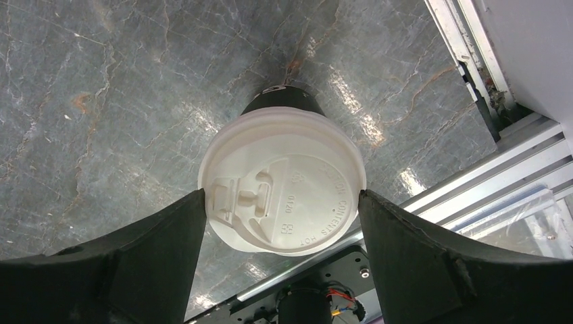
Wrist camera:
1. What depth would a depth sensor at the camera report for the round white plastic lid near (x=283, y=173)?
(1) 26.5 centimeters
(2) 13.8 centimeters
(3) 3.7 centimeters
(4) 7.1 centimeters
2
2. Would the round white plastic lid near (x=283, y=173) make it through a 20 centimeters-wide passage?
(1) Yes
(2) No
1
